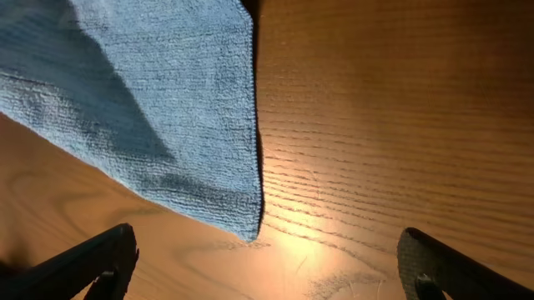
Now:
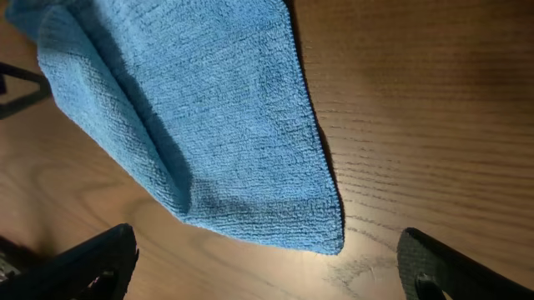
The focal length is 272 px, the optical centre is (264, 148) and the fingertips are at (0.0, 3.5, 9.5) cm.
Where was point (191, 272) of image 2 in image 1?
[172, 286]
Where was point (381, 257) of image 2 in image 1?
[359, 273]
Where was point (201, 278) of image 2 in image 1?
[182, 292]
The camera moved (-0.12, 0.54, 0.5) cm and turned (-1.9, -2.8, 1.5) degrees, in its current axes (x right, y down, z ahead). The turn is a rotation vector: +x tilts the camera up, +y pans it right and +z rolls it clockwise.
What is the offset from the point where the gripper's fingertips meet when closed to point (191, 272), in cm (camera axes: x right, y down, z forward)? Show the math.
Same point in image 1: (172, 286)
Lens distortion: small
Corrected for the turn = (172, 286) rotated by (1.9, 2.8, -1.5) degrees = (191, 275)
Parallax in y = 275 - 272 = 3 px, too small to triangulate
Estimated depth: about 27.8 cm
Right of the camera = (x - centre x) * depth / focal length = (191 - 264) * 27.8 / 272 = -7.5 cm
Down from the camera = (y - centre y) * depth / focal length = (272 - 148) * 27.8 / 272 = 12.7 cm
From the fingertips = (right, down, depth) - fingertips = (-7.5, 12.7, 27.8) - (0.0, 3.5, 9.5) = (-7.5, 9.2, 18.3) cm
If I closed now, would that point be between the fingertips? no
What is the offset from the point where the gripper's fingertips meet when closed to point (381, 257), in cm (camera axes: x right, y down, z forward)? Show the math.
Same point in image 1: (359, 273)
Lens distortion: small
Corrected for the turn = (359, 273) rotated by (1.9, 2.8, -1.5) degrees = (376, 262)
Parallax in x = 376 - 381 = -5 px, too small to triangulate
Estimated depth: about 17.8 cm
Right of the camera = (x - centre x) * depth / focal length = (381 - 264) * 17.8 / 272 = 7.7 cm
Down from the camera = (y - centre y) * depth / focal length = (257 - 148) * 17.8 / 272 = 7.1 cm
From the fingertips = (right, down, depth) - fingertips = (7.7, 7.1, 17.8) - (0.0, 3.5, 9.5) = (7.7, 3.6, 8.3) cm
If I closed now, would that point be between the fingertips? no
